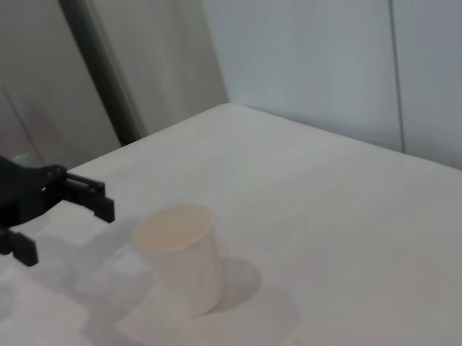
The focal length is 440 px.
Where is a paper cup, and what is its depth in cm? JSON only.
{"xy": [180, 259], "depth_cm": 34.3}
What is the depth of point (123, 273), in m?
0.464
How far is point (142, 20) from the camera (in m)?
1.414
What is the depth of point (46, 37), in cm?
167.5
